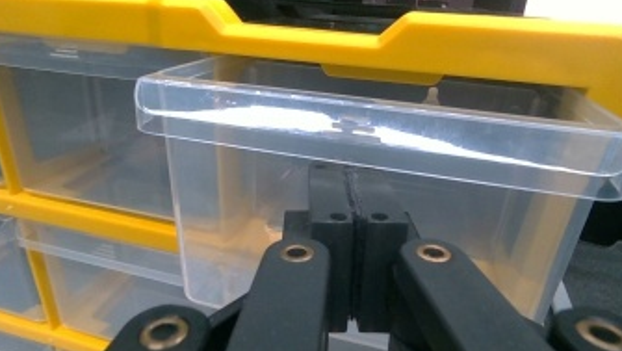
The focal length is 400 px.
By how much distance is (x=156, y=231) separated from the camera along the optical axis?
191 mm

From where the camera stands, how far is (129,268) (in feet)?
0.66

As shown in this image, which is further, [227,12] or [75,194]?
[75,194]

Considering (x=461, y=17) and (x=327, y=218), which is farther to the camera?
(x=461, y=17)

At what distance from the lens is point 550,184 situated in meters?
0.08

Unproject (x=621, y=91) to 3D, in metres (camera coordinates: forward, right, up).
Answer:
(0.110, 0.085, 0.023)

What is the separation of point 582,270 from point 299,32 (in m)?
1.90

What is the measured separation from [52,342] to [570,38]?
0.31 m

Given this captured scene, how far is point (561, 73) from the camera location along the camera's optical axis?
11.3cm

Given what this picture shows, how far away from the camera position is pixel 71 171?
7.88 inches

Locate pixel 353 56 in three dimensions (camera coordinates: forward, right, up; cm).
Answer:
(12.7, 1.3, 3.7)

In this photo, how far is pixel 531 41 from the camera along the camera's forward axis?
4.41 inches

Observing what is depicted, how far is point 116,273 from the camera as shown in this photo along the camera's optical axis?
21.8cm

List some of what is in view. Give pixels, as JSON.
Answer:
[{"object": "drawer", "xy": [465, 214]}]

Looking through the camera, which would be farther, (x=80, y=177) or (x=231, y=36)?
(x=80, y=177)

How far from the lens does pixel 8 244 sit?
22.6 cm

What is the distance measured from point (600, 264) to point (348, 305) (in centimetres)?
201.3

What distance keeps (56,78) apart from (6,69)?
23 mm
